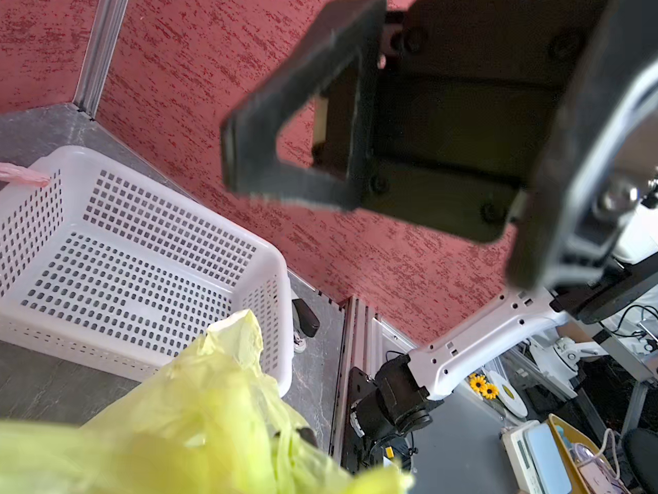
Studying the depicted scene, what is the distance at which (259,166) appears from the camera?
7.9cm

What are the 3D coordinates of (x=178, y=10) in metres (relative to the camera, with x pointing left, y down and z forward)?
(0.285, -0.417, 0.628)

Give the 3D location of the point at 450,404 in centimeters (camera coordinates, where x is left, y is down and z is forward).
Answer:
(-26.3, 32.6, 79.5)

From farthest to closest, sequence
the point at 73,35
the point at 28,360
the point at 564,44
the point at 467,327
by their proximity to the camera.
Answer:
the point at 73,35 → the point at 467,327 → the point at 28,360 → the point at 564,44

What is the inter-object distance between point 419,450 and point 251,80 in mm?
717

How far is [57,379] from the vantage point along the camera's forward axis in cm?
33.6

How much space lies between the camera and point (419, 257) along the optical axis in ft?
2.586

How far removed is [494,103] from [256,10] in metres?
0.649

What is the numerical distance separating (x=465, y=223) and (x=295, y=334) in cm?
51.7

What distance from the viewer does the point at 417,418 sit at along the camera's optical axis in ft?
1.625

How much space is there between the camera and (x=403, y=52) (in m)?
0.119

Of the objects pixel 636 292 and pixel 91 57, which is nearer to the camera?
pixel 636 292

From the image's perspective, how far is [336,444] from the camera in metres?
0.523

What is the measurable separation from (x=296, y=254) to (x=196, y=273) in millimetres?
305

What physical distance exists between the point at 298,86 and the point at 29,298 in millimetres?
447

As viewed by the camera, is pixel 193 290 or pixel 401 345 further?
pixel 401 345

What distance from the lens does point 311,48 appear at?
0.090m

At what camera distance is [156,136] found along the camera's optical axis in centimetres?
73.6

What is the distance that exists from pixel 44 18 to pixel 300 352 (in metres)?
0.668

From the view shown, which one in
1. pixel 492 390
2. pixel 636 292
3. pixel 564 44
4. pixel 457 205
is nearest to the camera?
pixel 564 44

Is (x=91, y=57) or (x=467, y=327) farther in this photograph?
(x=91, y=57)

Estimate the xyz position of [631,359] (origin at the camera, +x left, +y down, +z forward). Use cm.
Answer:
(-60.2, 21.3, 76.3)

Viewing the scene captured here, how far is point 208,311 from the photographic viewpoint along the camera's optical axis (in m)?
0.524
